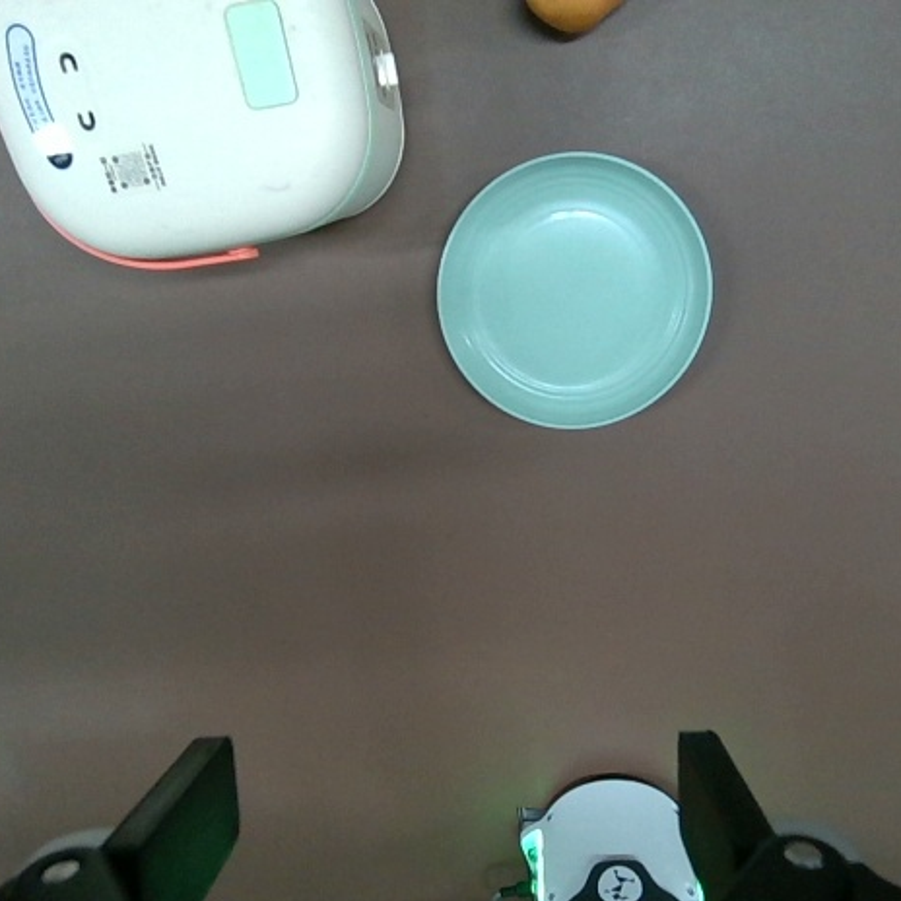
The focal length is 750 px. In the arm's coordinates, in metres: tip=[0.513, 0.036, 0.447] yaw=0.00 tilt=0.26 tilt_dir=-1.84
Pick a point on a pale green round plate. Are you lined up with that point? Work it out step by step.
Pale green round plate: at (573, 276)
Where the gripper would land: (538, 322)
Offset right in the image ≈ 0.027 m
Offset up in the image ≈ 0.034 m
Image right, in the arm's axes = (cos(yaw), sin(yaw)) = (cos(0.00), sin(0.00)) = (1.000, 0.000)
Image up, in the arm's axes = (-sin(yaw), cos(yaw)) = (0.000, 1.000)
Move = offset right * image right + offset up * image up = 0.027 * (1.000, 0.000) + 0.034 * (0.000, 1.000) = (0.027, 0.034) m
Goal = tip + move = (0.513, 0.036) + (0.027, 0.034) = (0.540, 0.070) m
Distance to move = sqrt(0.027^2 + 0.034^2) = 0.043 m
Lined up (within 0.02 m)? 0.043 >= 0.02, so no
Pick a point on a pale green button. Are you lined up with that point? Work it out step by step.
Pale green button: at (266, 53)
Where the gripper would land: (538, 322)
Offset right in the image ≈ -0.119 m
Offset up in the image ≈ 0.162 m
Image right, in the arm's axes = (cos(yaw), sin(yaw)) = (cos(0.00), sin(0.00)) = (1.000, 0.000)
Image up, in the arm's axes = (-sin(yaw), cos(yaw)) = (0.000, 1.000)
Move = offset right * image right + offset up * image up = -0.119 * (1.000, 0.000) + 0.162 * (0.000, 1.000) = (-0.119, 0.162) m
Goal = tip + move = (0.513, 0.036) + (-0.119, 0.162) = (0.394, 0.198) m
Distance to move = sqrt((-0.119)^2 + 0.162^2) = 0.201 m
Lined up (within 0.02 m)? 0.201 >= 0.02, so no
